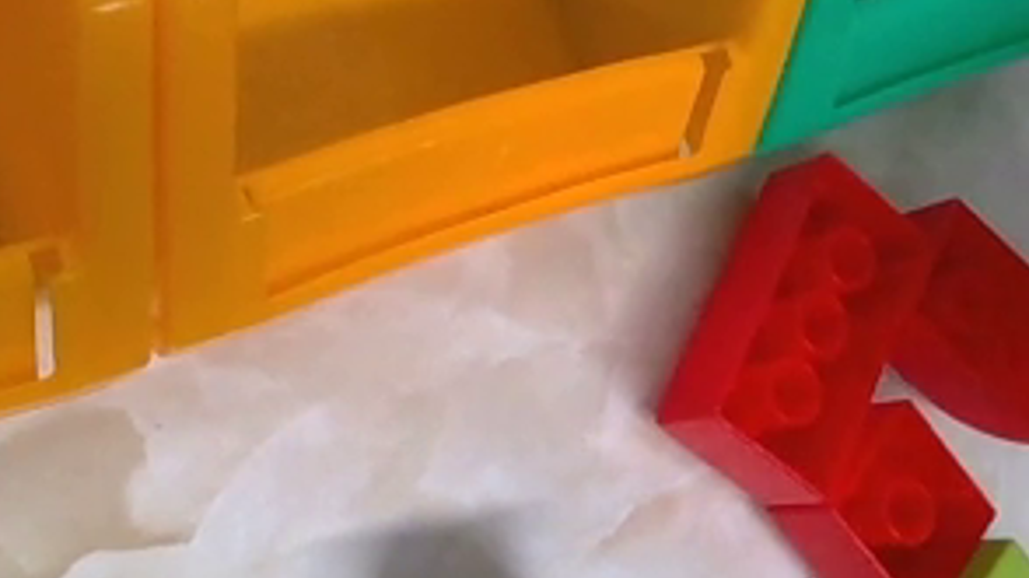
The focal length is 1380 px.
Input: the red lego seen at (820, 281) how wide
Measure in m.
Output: 0.037 metres
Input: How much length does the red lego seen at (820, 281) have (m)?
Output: 0.067 metres
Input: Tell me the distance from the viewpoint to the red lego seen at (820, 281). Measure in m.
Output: 0.276 metres
